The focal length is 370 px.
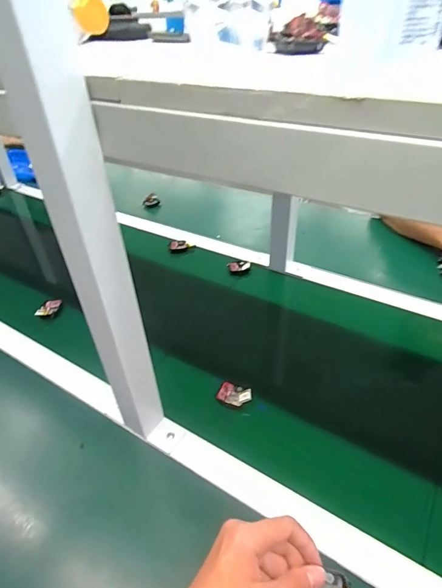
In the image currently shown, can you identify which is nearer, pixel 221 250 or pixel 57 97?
pixel 57 97

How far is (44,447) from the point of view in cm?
89.7

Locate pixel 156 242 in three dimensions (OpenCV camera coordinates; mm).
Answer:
(-151, -121, 872)

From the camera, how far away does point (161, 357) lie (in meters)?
0.602

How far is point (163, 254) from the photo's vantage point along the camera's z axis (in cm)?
87.6

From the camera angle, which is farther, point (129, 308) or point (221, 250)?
point (221, 250)

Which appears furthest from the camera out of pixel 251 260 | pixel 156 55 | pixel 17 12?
pixel 251 260

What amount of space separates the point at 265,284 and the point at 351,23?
1.767ft

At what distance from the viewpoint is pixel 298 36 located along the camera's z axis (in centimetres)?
30.5

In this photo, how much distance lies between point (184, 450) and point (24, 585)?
64.9 centimetres

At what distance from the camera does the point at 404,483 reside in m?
0.434

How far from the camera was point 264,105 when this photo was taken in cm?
20.6

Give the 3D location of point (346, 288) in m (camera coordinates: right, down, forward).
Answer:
(0.252, -0.010, 0.743)

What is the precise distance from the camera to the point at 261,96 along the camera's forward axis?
0.670 feet

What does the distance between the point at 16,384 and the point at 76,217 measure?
714 mm

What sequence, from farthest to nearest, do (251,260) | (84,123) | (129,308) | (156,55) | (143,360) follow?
(251,260), (143,360), (129,308), (156,55), (84,123)

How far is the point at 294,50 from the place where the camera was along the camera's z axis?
305 millimetres

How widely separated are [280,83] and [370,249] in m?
0.607

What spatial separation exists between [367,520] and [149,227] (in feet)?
2.132

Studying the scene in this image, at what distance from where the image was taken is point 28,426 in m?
0.878

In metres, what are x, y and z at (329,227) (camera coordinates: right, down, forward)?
(0.264, -0.162, 0.903)

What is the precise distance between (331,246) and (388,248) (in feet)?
0.414
